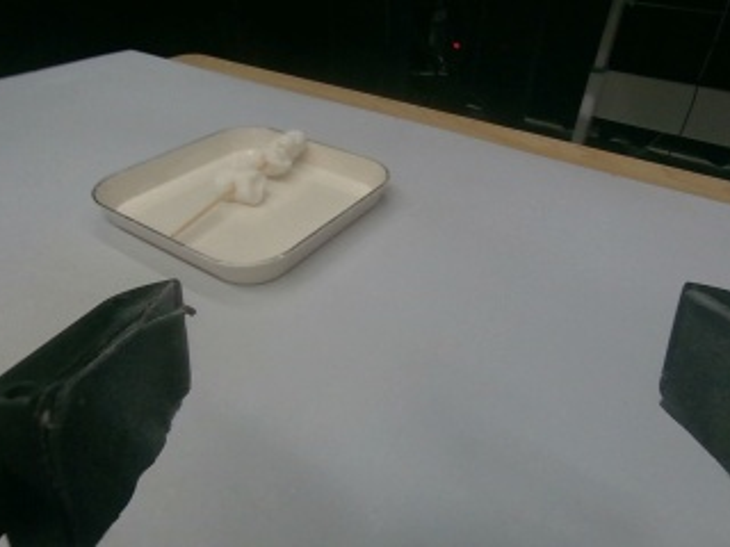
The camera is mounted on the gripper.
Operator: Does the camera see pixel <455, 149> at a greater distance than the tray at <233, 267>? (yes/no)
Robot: Yes
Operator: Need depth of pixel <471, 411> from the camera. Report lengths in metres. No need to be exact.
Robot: Estimated at 0.20 m.
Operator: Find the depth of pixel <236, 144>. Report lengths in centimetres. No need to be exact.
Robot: 39 cm or so.
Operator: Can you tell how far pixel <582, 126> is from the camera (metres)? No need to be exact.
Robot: Roughly 1.61 m from the viewpoint.
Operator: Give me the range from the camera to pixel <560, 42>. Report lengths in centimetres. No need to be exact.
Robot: Around 155 cm.
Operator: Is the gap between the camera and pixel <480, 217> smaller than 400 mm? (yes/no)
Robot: Yes
